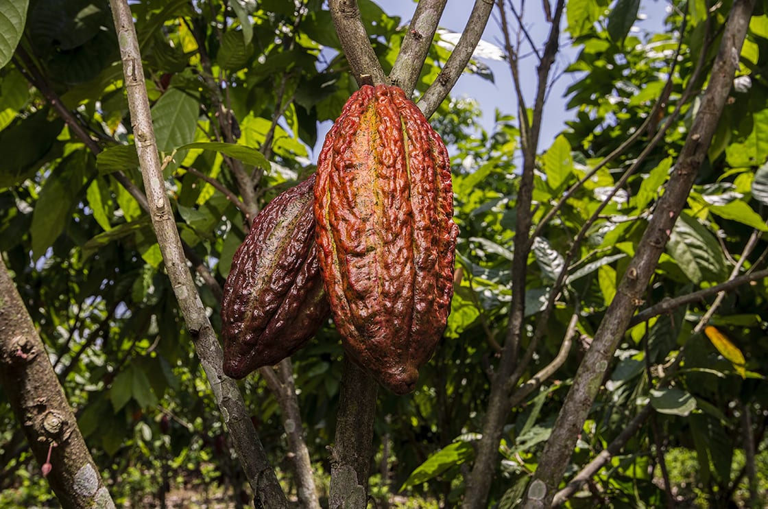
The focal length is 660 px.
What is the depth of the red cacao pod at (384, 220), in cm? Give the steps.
Opposite edges: (378, 84), (404, 393)
True span ≈ 29.5 cm
Apparent span = √((404 − 378)² + (393 − 84)²) = 310 px
Depth = focal length × true span / apparent span = 660 × 29.5 / 310 = 62.8 cm
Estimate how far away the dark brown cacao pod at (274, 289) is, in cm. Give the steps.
Opposite edges: (315, 176), (231, 378)
True span ≈ 23.7 cm
Apparent span = √((315 − 231)² + (378 − 176)²) = 219 px
Depth = focal length × true span / apparent span = 660 × 23.7 / 219 = 71.4 cm
